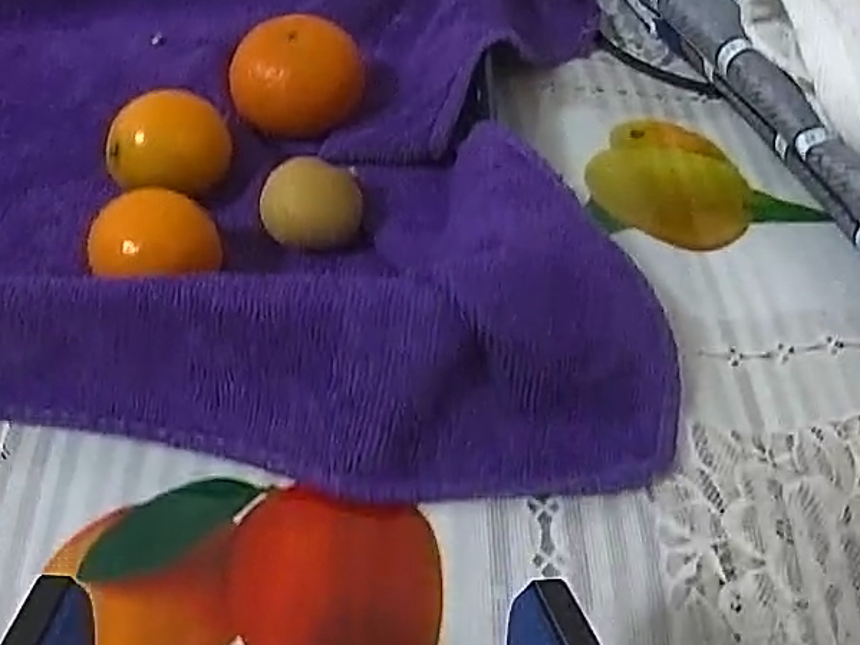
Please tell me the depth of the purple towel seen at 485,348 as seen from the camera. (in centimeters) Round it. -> 17 cm.
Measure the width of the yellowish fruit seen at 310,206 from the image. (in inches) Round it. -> 1 in.
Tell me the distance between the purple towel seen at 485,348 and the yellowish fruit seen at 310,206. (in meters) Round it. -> 0.07 m.
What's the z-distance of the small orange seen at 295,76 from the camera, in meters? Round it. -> 0.25 m.
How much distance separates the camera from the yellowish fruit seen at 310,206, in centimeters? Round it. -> 22 cm.
